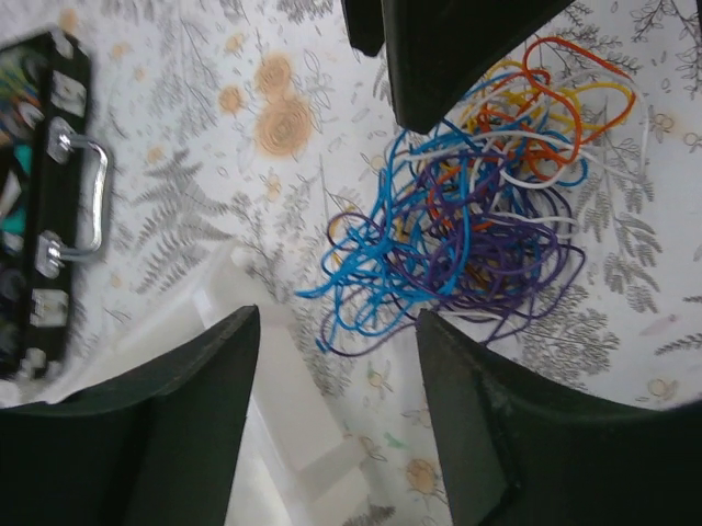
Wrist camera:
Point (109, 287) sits 13.8 in from the camera.
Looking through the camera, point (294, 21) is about 12.0 in away.
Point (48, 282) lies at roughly 13.5 in from the camera.
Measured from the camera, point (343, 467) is 8.8 in away.
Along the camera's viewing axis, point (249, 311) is 5.4 in out.
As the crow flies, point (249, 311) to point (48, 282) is 11.5 in.
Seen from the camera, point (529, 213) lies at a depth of 8.8 in.
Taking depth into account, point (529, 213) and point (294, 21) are 8.4 in apart.
